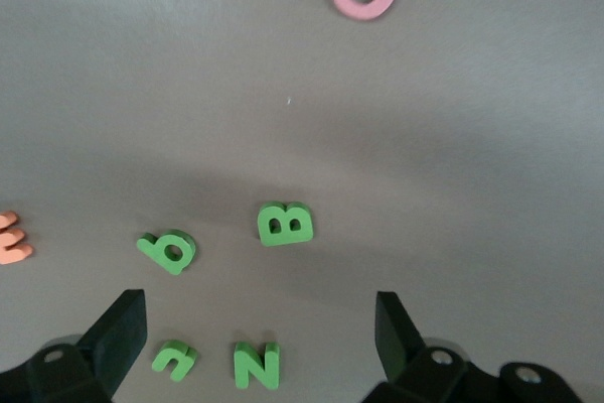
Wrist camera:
- Would shoving the orange letter near [1, 241] rightward bring it closer to the middle of the picture?
- Yes
- Were the small green letter near [247, 358] swapped with the orange letter near [1, 241], would the small green letter near [247, 358] move toward the right side of the frame?
- No
